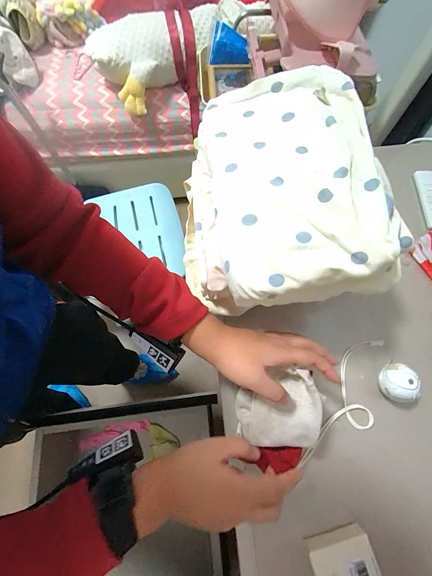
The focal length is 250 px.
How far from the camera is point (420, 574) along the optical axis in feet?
1.240

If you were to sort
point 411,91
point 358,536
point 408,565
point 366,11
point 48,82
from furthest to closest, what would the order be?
point 48,82 > point 411,91 > point 366,11 > point 408,565 > point 358,536

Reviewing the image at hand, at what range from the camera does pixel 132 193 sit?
893mm

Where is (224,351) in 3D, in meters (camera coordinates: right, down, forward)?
(0.009, 0.068, 0.274)

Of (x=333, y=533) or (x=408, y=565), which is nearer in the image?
(x=333, y=533)

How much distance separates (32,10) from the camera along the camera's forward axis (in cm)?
97.1

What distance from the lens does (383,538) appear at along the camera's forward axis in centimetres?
41.6

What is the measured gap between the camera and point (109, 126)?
999 millimetres

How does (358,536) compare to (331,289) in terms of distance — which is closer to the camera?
(331,289)

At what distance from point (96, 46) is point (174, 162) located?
45.2 cm

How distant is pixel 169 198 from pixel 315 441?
2.697 ft

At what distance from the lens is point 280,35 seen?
0.585 metres

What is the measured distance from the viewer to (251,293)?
258 millimetres

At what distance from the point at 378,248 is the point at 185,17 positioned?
43.99 inches

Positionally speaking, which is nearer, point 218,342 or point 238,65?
point 218,342

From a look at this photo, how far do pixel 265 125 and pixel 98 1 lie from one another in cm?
149.7

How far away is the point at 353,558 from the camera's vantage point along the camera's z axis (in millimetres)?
285

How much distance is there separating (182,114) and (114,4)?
64.0 centimetres

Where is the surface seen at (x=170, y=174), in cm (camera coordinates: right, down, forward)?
(-22.1, -55.4, 124.3)

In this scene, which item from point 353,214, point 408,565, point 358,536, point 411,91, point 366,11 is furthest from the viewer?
point 411,91

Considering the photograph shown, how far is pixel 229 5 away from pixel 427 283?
114.3 centimetres

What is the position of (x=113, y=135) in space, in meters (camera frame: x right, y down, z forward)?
(-0.412, -0.617, 1.025)

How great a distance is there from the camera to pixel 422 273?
0.430 m
